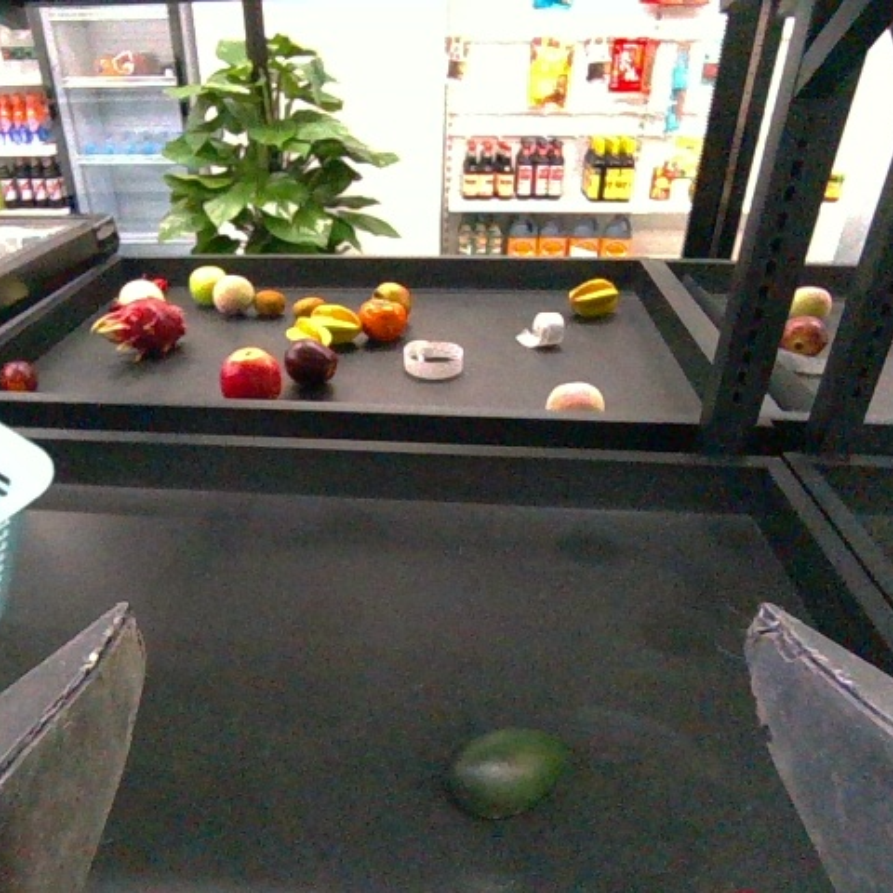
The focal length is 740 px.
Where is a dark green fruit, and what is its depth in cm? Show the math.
Position in the image: (510, 771)
Edges: (479, 817), (528, 729)
Size in the image = sqrt((528 - 479)^2 + (817 - 729)^2) = 101 px
Actual size: about 7.2 cm
Depth = focal length * actual size / size in the image = 740 * 7.2 / 101 = 52.8 cm
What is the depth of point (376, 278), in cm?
158.7
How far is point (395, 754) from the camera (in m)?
0.585
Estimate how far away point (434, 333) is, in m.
1.349
